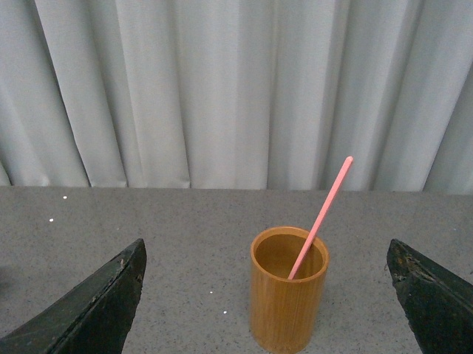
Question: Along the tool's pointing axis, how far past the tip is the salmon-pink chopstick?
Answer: 20.4 cm

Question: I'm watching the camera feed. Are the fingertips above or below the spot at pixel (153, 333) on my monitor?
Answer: above

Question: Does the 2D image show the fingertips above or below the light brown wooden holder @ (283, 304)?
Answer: above

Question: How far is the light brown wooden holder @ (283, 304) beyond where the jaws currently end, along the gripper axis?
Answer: 11.8 cm

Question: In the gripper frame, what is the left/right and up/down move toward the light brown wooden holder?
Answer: right: 3.9 cm, then down: 18.7 cm

